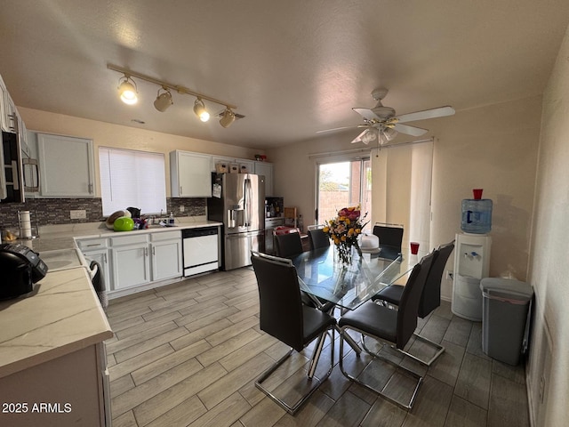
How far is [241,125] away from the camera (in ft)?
11.9

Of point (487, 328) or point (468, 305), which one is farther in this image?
point (468, 305)

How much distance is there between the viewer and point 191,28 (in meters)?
1.50

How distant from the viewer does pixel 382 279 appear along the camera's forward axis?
2.01 m

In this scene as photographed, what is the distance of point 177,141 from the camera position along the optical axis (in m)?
4.21

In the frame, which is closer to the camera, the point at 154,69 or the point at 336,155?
the point at 154,69

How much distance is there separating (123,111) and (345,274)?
324 cm

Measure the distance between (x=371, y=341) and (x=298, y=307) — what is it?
4.36 feet

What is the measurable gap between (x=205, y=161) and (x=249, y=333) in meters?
3.06

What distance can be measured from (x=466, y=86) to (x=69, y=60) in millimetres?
3384

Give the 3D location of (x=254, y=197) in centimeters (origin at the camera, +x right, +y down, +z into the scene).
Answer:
(-57, -30, 459)

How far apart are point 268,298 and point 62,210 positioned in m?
3.32

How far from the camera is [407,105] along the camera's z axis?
275 cm

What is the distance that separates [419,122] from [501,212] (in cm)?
143

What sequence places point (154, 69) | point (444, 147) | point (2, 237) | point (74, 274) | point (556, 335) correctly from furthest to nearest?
1. point (444, 147)
2. point (2, 237)
3. point (154, 69)
4. point (74, 274)
5. point (556, 335)

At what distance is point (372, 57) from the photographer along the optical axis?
1772 millimetres

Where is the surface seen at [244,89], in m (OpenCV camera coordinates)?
(-0.39, -1.21, 2.34)

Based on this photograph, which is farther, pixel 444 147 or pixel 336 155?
pixel 336 155

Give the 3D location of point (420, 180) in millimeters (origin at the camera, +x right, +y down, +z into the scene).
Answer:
(1818, -447, 3225)

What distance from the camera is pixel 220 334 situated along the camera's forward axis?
2.40 m

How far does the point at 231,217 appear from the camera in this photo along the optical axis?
432 cm

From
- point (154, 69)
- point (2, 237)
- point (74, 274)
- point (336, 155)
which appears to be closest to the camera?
point (74, 274)

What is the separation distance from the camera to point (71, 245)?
7.86ft
